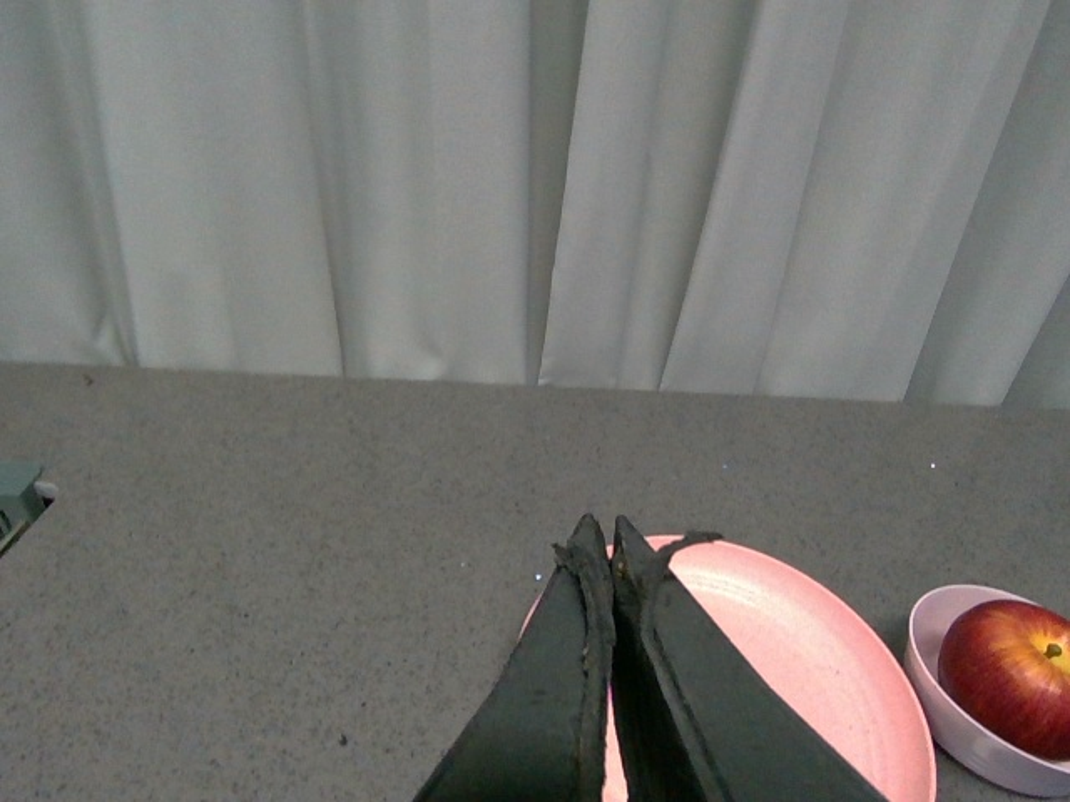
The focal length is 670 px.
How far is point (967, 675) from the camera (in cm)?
36.6
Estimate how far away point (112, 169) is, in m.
0.570
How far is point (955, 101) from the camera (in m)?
0.548
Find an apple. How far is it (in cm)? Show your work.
Pixel: (1005, 650)
Edges: (1003, 600), (1003, 739)
Size in pixels = 739 - 600 = 139 px
Real size ≈ 7.3 cm
Depth = focal length · real size / size in pixels = 670 · 7.3 / 139 = 35.2 cm
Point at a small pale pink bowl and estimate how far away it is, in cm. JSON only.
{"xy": [1008, 767], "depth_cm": 34.2}
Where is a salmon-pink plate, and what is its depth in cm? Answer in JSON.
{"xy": [808, 644], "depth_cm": 42.0}
